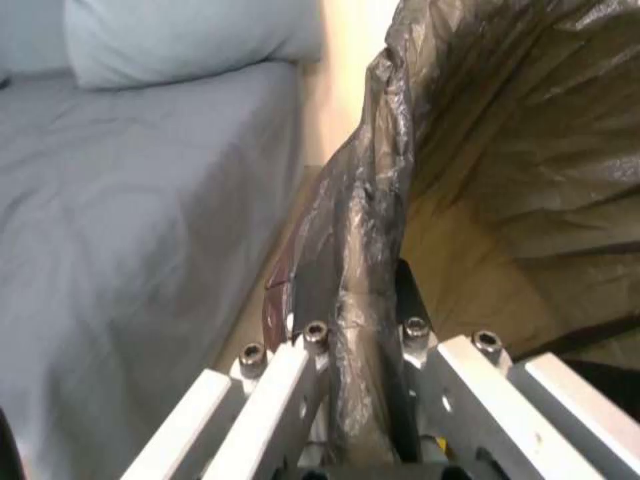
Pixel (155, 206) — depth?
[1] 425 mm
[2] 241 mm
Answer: [1] 425 mm
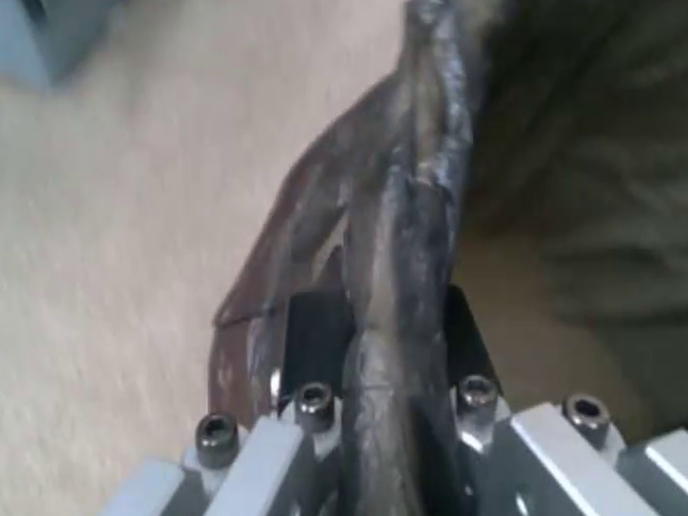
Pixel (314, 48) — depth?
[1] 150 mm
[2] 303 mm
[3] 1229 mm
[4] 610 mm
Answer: [4] 610 mm
